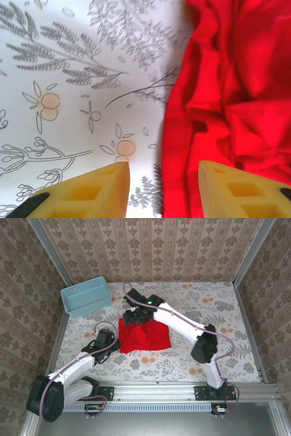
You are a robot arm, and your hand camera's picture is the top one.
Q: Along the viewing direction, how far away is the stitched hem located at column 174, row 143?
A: 5.6 in from the camera.
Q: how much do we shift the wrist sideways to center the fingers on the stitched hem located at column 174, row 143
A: 0.3 in right, roughly.
